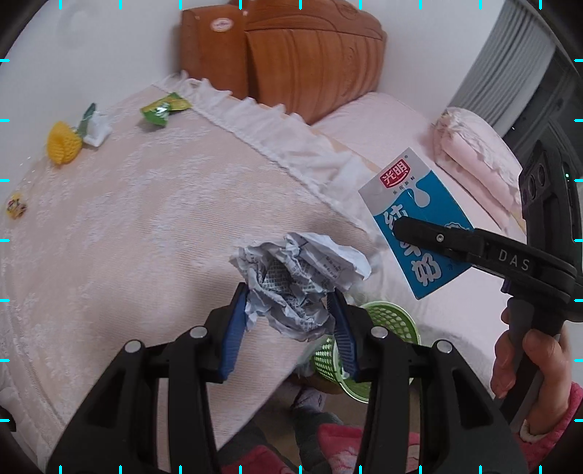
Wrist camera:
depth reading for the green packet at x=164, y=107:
0.29 metres.
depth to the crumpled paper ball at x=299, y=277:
0.12 metres.
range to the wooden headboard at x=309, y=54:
0.56 metres.
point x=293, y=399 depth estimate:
0.81 metres.
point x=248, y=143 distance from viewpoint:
0.30 metres.
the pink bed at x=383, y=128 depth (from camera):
1.01 metres.
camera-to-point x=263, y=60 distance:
0.45 metres.
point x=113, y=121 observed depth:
0.30 metres.
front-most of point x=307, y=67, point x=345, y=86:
Point x=307, y=67.
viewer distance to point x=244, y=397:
0.15 metres.
